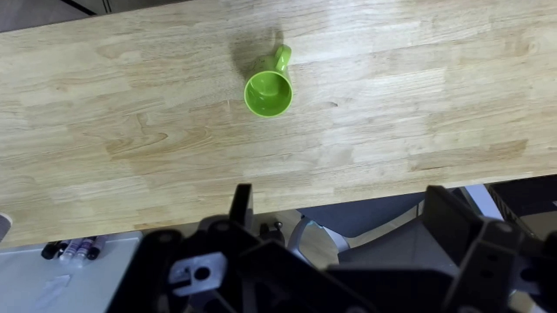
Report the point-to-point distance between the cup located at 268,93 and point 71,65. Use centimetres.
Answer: 37.7
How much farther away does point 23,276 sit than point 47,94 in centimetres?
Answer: 107.0
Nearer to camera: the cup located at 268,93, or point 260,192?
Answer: cup located at 268,93
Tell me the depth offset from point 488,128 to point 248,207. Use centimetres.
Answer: -58.0
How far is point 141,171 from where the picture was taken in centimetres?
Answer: 75.1
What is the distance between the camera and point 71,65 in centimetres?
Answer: 60.7
